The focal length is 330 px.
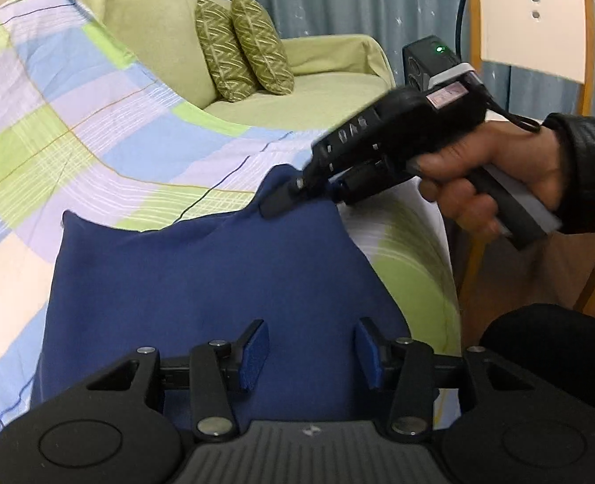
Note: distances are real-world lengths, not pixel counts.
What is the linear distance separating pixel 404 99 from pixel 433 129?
0.030 meters

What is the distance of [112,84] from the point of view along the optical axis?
1.503 ft

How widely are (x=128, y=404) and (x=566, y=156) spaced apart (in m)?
0.253

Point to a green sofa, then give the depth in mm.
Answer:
(314,91), 904 mm

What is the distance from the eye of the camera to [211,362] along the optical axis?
0.088 meters

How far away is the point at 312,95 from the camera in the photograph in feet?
2.892

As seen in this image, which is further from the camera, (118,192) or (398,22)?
(398,22)

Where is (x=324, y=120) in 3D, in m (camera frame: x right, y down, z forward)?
(0.055, -0.259, 0.677)

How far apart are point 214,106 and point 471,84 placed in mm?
855

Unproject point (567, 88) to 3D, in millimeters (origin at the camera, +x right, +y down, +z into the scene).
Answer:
(1386, -824, 1153)

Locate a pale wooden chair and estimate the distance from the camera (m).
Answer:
[535,16], 0.542 m

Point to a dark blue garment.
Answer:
[208, 282]

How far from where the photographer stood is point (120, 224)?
344 mm

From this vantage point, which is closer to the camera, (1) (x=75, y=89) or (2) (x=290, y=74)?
(1) (x=75, y=89)

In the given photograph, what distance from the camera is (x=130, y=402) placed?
6.3cm

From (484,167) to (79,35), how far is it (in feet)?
2.153

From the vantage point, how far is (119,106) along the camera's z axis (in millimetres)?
457

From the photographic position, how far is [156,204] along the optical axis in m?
0.364

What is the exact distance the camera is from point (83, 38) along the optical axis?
1.390ft
